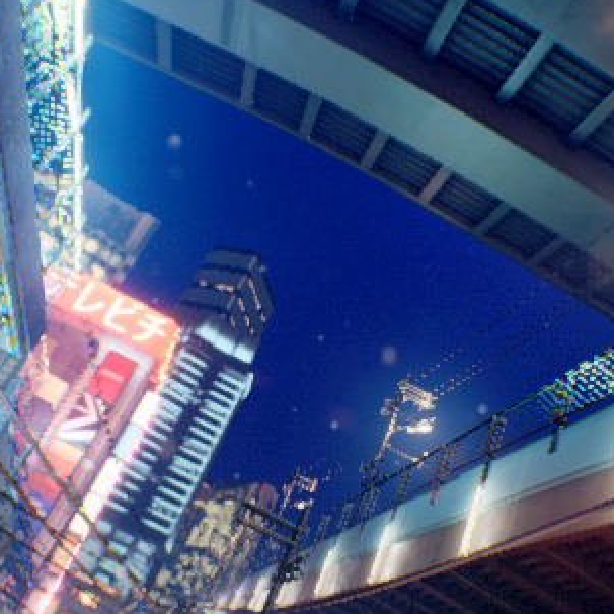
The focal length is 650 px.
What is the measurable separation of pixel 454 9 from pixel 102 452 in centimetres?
4315

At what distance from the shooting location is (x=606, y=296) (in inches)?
1095

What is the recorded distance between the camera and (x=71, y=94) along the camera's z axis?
49.5ft

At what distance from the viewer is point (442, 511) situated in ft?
53.0

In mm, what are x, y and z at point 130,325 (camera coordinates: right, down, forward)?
(-15848, 2101, 58003)

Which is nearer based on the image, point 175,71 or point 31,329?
point 31,329

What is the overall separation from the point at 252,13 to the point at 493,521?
1720cm

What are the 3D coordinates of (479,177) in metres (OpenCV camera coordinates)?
(5.94, -4.25, 23.48)

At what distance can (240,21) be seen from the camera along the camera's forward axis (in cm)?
2246

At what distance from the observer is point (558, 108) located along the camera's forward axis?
73.5 ft

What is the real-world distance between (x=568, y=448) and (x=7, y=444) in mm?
26304

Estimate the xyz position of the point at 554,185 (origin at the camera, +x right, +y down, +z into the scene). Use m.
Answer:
(8.22, -3.82, 22.62)

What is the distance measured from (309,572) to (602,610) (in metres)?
13.3

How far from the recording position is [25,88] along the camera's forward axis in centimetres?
1279

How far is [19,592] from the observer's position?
41.6 m

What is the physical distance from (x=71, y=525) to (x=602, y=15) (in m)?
48.3

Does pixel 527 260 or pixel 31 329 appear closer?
pixel 31 329

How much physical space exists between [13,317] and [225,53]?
43.6 feet

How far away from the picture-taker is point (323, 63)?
22.5 meters

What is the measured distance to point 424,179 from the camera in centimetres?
2675
